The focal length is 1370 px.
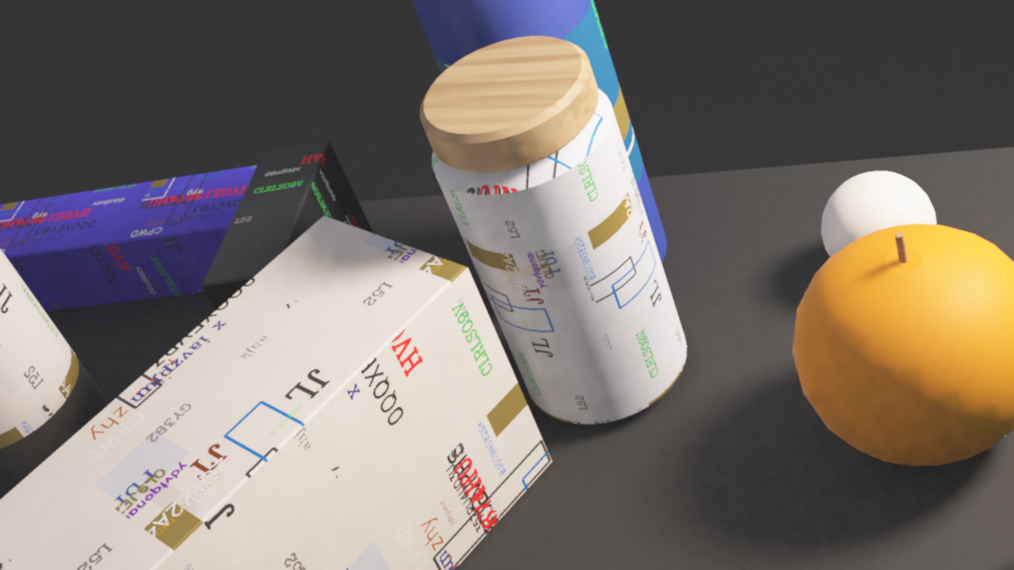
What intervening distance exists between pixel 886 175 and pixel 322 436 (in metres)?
0.22

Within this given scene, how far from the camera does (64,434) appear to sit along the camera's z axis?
20.93 inches

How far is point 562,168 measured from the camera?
1.363ft

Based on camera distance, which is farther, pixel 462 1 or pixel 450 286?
pixel 462 1

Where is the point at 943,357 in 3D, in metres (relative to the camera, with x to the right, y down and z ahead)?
(0.123, 0.020, 0.386)

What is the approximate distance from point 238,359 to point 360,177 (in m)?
1.53

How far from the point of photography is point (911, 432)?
1.303 ft

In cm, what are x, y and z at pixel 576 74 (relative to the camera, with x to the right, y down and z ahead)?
(2.1, -6.4, 41.6)

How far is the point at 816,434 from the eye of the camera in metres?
0.46

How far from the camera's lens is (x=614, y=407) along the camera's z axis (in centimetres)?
47.6

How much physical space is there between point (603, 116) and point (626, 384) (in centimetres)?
9.7

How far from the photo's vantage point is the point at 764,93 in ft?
5.86

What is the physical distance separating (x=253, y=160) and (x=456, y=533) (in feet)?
5.50

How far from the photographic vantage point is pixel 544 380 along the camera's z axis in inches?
18.70

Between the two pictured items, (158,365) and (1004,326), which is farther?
(158,365)

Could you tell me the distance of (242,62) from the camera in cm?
232.7

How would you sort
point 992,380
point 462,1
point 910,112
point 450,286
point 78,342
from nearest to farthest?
point 992,380, point 450,286, point 462,1, point 78,342, point 910,112

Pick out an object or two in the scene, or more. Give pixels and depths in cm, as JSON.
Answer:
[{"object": "jar", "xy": [555, 227], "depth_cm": 42.5}]
